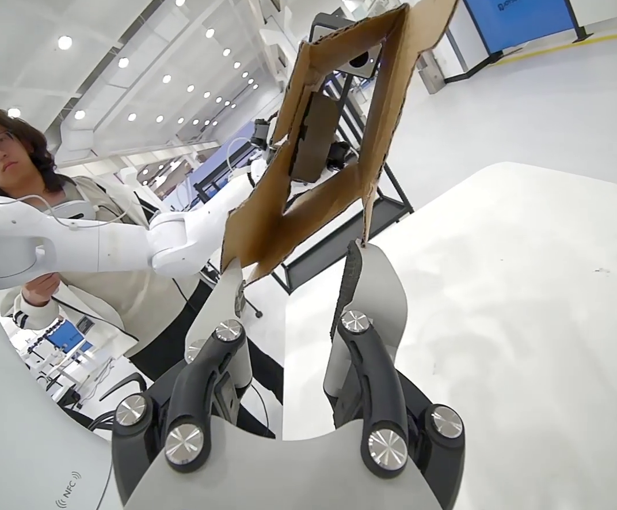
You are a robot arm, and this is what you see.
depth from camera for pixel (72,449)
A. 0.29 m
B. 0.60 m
A

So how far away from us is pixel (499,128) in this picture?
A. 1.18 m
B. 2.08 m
B

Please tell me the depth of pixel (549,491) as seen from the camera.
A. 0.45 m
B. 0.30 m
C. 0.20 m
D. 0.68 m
C

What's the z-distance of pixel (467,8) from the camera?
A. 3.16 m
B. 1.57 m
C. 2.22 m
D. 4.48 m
A

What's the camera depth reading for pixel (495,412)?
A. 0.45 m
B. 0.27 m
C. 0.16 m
B

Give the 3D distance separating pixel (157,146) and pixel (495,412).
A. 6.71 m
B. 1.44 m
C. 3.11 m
A

